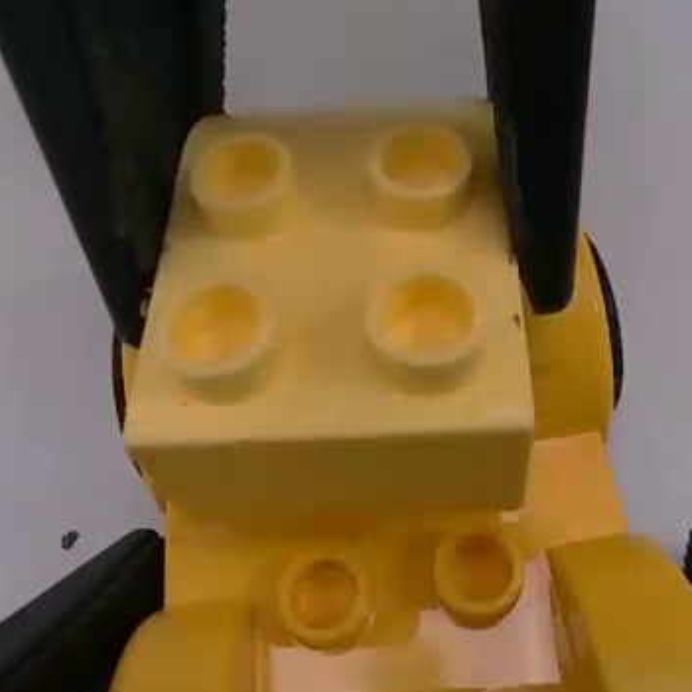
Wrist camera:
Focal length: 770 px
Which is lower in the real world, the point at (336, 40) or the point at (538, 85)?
The point at (336, 40).

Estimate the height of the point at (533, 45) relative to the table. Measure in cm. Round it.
Roughly 7 cm.

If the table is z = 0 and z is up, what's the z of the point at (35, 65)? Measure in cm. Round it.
Roughly 7 cm.

